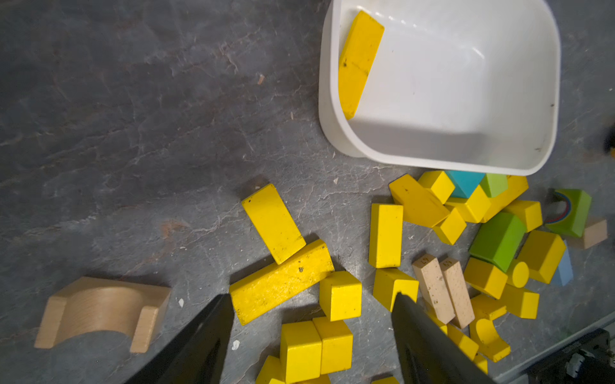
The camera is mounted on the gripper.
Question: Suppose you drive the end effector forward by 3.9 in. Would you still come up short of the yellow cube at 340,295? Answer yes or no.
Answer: No.

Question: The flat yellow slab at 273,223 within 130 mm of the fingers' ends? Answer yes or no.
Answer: Yes.

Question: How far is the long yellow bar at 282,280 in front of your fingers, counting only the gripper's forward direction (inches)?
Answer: 2.8

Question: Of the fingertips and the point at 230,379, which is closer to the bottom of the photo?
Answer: The point at 230,379.

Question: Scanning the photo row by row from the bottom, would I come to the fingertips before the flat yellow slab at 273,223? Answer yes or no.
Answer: Yes.

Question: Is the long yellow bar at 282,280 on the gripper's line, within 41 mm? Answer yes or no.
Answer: No.

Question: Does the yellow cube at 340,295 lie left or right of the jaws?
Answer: right

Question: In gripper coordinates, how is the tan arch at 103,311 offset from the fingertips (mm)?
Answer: left: 144, down: 52, forward: 34

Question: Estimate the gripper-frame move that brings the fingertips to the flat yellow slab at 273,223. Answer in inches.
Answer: left: 1.2, down: 0.8, forward: 3.5

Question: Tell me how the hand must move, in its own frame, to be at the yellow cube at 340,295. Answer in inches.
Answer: right: 1.1, down: 3.1, forward: 2.6

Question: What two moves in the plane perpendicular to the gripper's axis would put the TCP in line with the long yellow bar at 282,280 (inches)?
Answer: left: 0.9, down: 2.6

